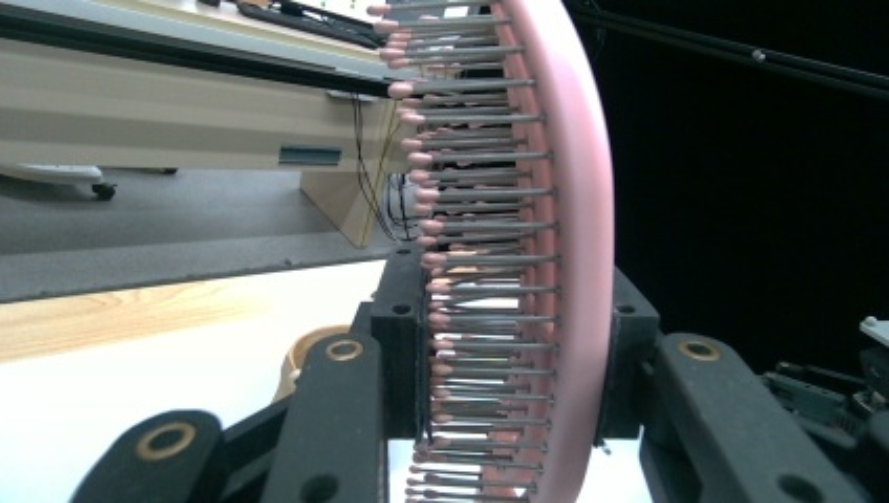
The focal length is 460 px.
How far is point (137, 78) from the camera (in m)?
1.13
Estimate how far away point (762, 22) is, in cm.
97.6
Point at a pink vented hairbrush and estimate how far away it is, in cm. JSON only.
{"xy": [508, 147], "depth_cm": 8.4}
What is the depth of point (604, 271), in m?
0.07
